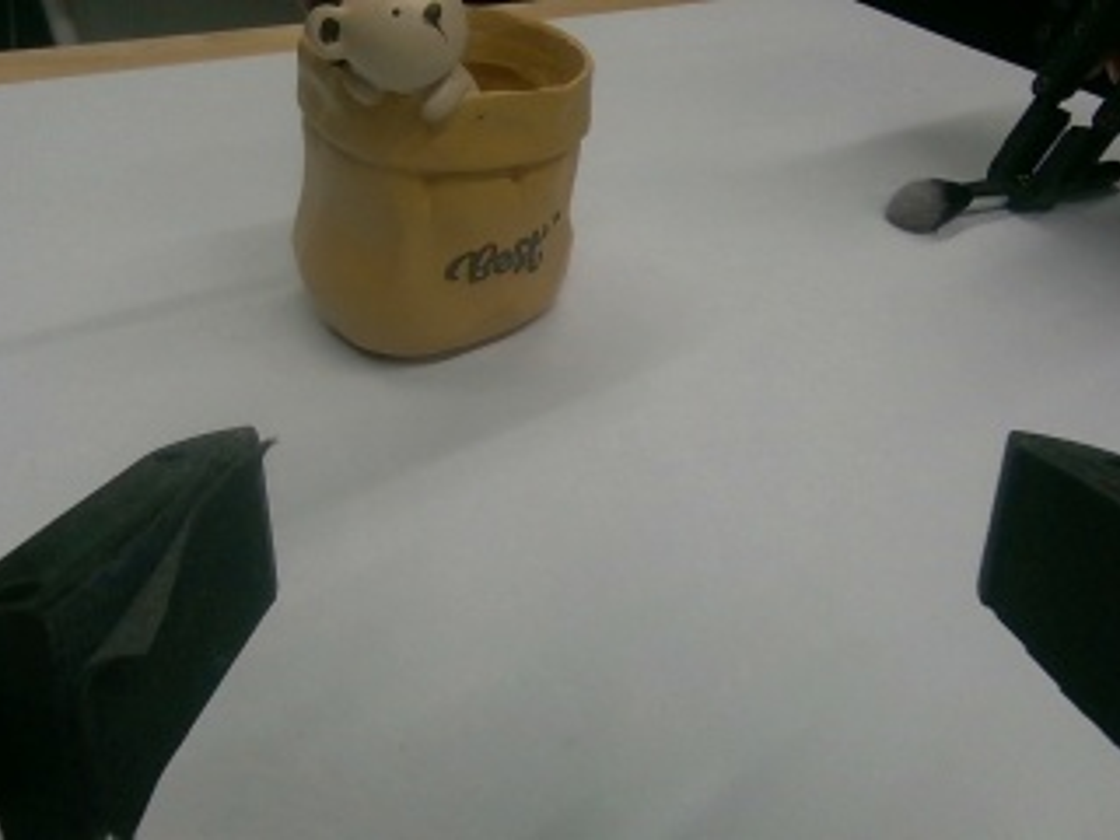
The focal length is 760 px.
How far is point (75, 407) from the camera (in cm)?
19.5
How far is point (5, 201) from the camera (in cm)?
25.9
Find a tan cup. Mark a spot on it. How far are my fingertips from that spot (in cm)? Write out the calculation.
Where the fingertips would meet: pixel (623, 464), depth: about 11.2 cm
Tan cup: pixel (432, 218), depth: about 19.1 cm
Forward = object depth - fingertip depth = 19.1 - 11.2 = 7.9 cm
Right of the fingertips: about -4.1 cm
Down from the fingertips: about -5.7 cm
Total distance = sqrt(forward^2 + right^2 + down^2) = sqrt(7.9^2 + (-4.1)^2 + (-5.7)^2) = 10.6 cm
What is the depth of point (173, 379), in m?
0.207
